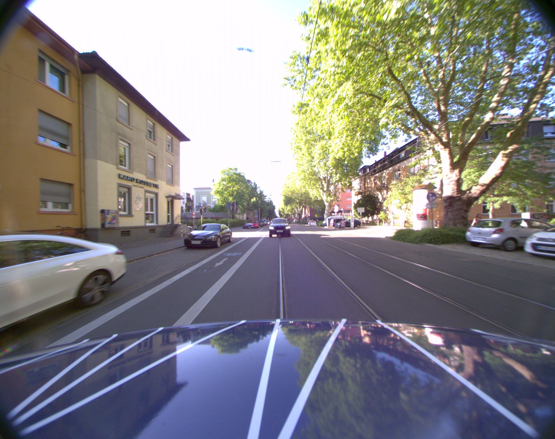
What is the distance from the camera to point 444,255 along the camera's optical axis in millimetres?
8935

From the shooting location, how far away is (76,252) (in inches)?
144

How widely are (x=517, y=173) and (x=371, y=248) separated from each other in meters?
17.0

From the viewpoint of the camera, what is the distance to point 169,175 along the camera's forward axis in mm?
17951

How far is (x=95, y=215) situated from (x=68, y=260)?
384 inches

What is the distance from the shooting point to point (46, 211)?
9206 millimetres

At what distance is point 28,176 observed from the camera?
838 cm

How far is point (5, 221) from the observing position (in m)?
7.67

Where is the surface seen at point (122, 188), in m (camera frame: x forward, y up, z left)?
(12.44, 2.12, 9.98)

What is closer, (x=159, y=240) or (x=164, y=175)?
(x=159, y=240)

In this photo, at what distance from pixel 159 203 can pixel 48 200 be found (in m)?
7.16

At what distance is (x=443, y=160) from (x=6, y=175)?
21.7 m

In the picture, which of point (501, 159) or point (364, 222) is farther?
point (364, 222)

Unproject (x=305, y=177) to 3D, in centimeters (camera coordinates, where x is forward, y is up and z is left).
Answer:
(3999, 907, -552)

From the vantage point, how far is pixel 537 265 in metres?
6.84

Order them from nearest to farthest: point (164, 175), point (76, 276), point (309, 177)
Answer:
1. point (76, 276)
2. point (164, 175)
3. point (309, 177)

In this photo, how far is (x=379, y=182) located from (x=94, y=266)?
48.8 metres

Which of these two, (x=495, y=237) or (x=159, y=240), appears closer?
(x=495, y=237)

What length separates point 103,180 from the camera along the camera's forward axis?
1114cm

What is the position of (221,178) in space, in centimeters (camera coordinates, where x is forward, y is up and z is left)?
(4288, 957, 1247)

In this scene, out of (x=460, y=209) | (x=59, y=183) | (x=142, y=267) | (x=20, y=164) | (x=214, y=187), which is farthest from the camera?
(x=214, y=187)

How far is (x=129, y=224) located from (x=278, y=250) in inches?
405

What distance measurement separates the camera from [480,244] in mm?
9421
